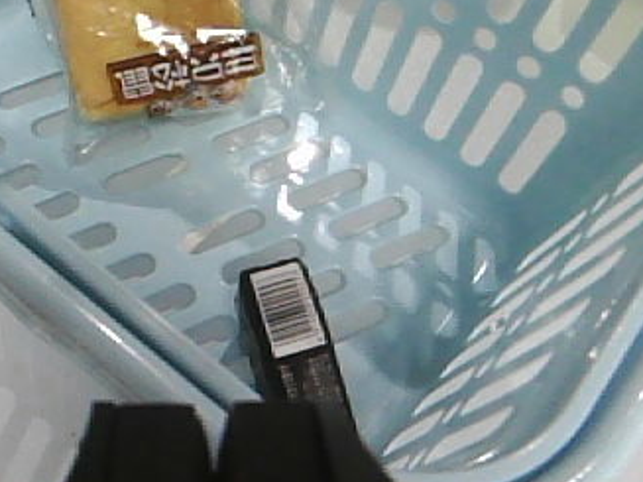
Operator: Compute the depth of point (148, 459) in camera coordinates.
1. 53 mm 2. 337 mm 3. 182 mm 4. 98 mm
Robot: 4.
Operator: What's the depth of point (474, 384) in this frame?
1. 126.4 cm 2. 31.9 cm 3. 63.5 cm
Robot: 2.
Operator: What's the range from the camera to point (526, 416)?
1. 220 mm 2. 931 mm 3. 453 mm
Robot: 1.
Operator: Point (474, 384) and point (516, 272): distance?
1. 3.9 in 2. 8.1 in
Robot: 1.
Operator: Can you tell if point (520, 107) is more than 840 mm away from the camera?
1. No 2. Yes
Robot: 1.
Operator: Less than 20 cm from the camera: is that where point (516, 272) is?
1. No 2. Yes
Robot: 1.
